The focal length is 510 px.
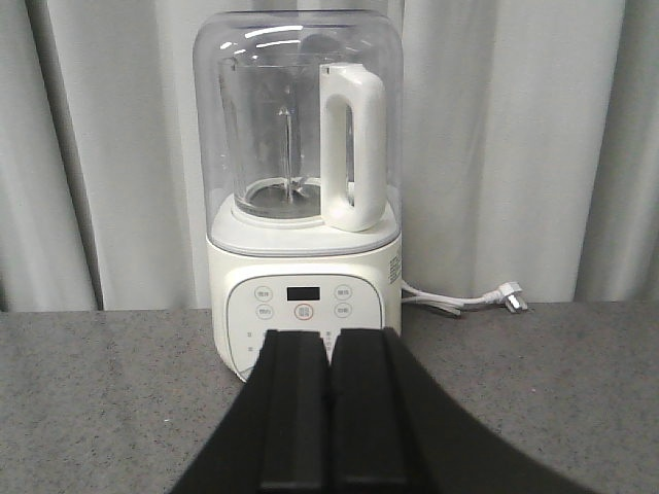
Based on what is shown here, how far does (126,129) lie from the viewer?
60.1 cm

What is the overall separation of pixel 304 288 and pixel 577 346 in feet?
1.145

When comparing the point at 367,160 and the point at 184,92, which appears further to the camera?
the point at 184,92

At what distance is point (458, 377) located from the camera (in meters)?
0.553

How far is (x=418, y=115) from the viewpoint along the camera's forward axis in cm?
60.5

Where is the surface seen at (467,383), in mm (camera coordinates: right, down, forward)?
(146, 163, 542)

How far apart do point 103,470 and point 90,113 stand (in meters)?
0.376

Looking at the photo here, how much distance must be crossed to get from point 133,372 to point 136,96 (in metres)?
0.315

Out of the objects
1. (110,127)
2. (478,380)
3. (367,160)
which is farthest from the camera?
(110,127)

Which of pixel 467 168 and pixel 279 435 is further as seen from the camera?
pixel 467 168

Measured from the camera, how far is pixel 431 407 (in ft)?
0.267

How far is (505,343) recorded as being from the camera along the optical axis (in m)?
0.606

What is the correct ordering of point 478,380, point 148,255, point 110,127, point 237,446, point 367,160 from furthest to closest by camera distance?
point 148,255 > point 110,127 > point 478,380 > point 367,160 > point 237,446

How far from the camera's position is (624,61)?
0.597m

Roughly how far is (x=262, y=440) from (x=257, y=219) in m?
0.431

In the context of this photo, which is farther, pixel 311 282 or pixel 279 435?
pixel 311 282

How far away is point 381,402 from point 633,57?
0.651 metres

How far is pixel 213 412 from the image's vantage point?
1.679 feet

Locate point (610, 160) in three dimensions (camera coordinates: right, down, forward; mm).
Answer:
(347, -87, 639)

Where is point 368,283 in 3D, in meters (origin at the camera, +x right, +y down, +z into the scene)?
(0.035, 0.049, 0.464)

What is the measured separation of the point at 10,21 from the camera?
55.3cm

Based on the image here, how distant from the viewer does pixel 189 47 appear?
0.565 meters

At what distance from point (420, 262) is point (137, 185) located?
0.372m
